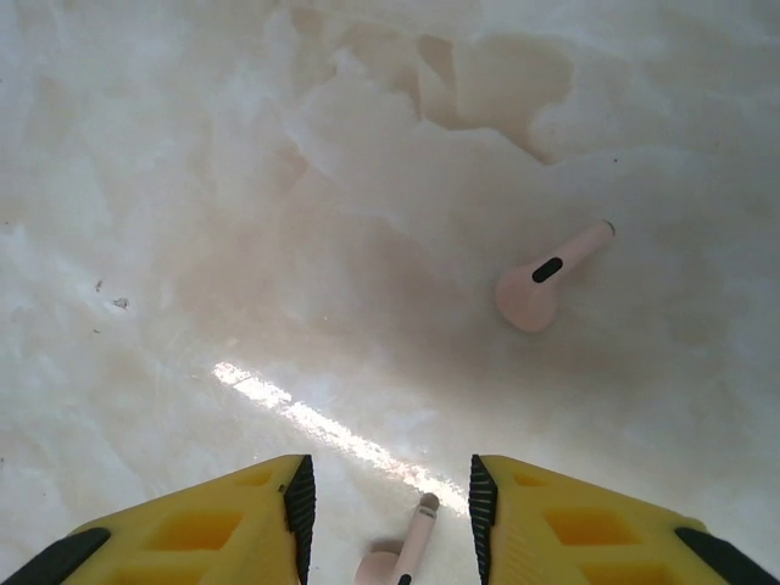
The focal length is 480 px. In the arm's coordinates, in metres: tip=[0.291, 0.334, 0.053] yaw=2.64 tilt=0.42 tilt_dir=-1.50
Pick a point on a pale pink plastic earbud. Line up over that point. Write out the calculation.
Pale pink plastic earbud: at (527, 295)
Going straight down, the gripper lands at: (427, 409)
Gap right in the image ≈ 0.026 m
Gap up in the image ≈ 0.032 m
Image right, in the arm's axes = (cos(yaw), sin(yaw)) = (cos(2.64), sin(2.64)) = (-0.877, 0.481)
Image up, in the arm's axes = (-sin(yaw), cos(yaw)) = (-0.481, -0.877)
Move = gap right × image right + gap up × image up = 0.026 × (-0.877, 0.481) + 0.032 × (-0.481, -0.877) = (-0.038, -0.016) m
Goal = tip + move = (0.291, 0.334) + (-0.038, -0.016) = (0.253, 0.318) m
Length of the move = √((-0.038)² + (-0.016)²) = 0.041 m
Lined up already (within 0.02 m)? 0.041 ≥ 0.02, so no
